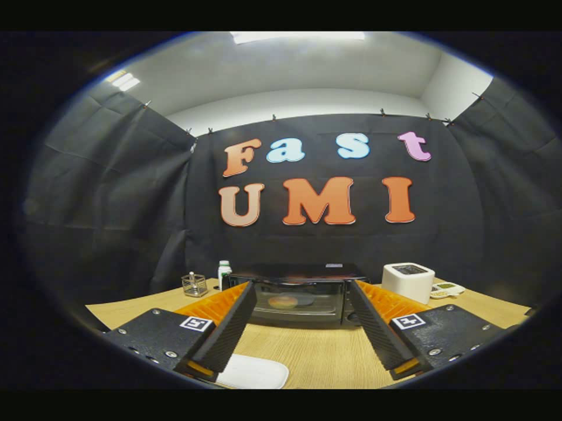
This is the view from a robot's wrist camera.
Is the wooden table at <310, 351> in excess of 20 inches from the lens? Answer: No
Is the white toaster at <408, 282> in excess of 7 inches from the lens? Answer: Yes
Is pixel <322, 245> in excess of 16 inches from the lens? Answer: Yes
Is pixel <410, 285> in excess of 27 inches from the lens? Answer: No
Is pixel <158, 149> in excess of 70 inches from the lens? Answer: No
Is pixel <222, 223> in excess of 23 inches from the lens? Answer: Yes
